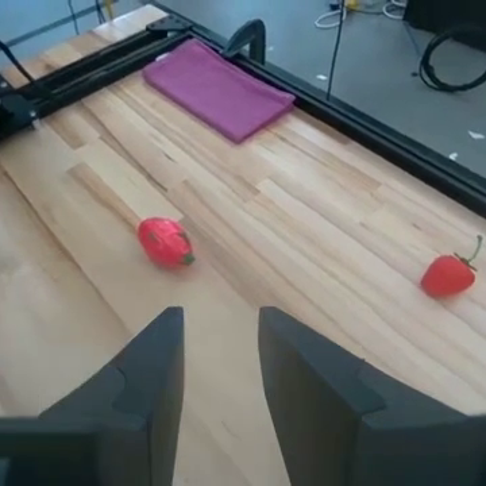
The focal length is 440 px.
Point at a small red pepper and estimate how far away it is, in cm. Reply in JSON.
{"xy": [447, 274], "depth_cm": 42.5}
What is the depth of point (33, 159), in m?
0.617
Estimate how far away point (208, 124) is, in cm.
63.3
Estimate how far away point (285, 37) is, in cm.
234.7
